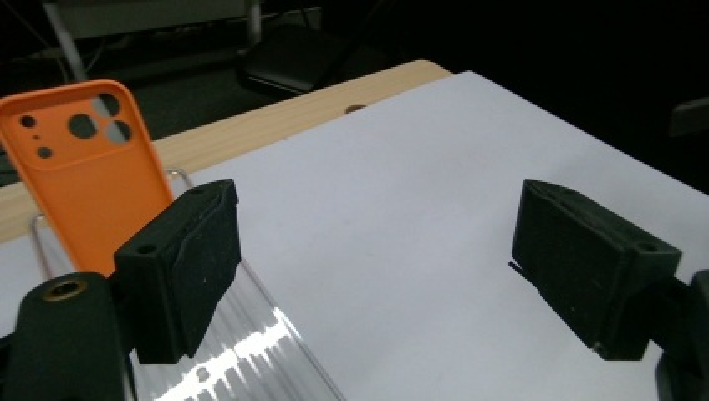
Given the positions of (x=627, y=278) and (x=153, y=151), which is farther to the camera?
(x=153, y=151)

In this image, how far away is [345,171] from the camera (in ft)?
1.354

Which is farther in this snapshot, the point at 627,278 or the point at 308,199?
the point at 308,199

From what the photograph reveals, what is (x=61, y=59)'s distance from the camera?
59.90 inches

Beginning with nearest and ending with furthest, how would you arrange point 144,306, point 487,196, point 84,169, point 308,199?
point 144,306
point 84,169
point 308,199
point 487,196

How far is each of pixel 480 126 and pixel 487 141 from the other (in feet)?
0.116

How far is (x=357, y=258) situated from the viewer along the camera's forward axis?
333 mm

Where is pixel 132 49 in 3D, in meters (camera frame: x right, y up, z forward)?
(-1.098, 0.752, 1.788)

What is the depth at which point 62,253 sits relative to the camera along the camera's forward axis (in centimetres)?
27.1

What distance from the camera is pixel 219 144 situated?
44.7cm

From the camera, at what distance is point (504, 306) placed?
320 mm

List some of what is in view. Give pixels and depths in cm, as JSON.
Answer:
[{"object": "case", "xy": [91, 176], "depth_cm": 24.5}, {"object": "tray", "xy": [253, 351], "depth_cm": 26.2}]

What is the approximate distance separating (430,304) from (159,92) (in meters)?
1.652

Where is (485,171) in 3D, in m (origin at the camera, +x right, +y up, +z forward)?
(0.164, 0.036, 0.451)

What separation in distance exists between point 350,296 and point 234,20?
2268 millimetres

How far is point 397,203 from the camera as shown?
15.38 inches

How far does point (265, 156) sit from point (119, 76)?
5.279ft

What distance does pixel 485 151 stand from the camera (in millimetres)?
479
